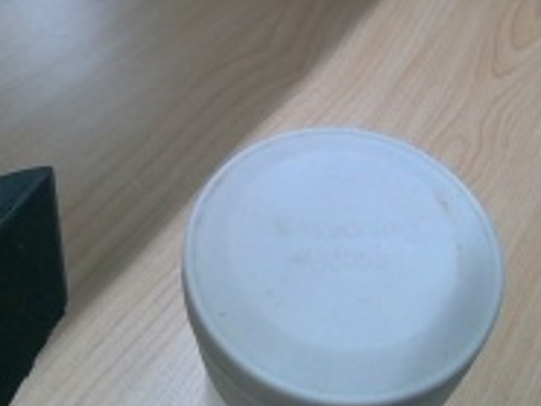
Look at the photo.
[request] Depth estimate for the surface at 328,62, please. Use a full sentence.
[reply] In this image, the depth of the surface at 328,62 is roughly 34.7 cm.
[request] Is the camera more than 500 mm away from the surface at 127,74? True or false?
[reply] False
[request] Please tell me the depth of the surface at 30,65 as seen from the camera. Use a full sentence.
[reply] The camera sees the surface at 30,65 at a depth of 34.4 cm.
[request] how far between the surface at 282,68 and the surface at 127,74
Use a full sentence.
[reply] A string stretched from the surface at 282,68 to the surface at 127,74 would measure 8.4 cm.
